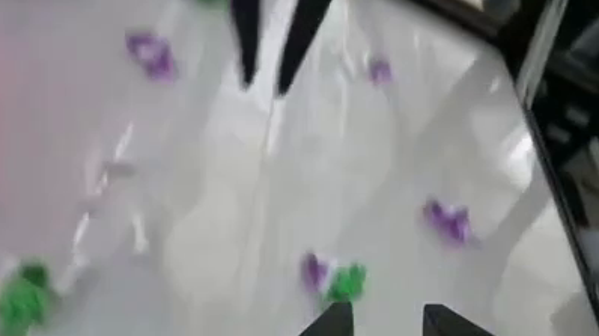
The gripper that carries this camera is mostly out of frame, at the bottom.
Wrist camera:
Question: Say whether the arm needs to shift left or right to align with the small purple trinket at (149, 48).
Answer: Looks like left.

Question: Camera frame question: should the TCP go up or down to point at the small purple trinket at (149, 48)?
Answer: Shift up, then it points at the small purple trinket at (149, 48).

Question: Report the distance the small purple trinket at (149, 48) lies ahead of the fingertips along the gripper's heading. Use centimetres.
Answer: The small purple trinket at (149, 48) is 27.4 centimeters ahead.

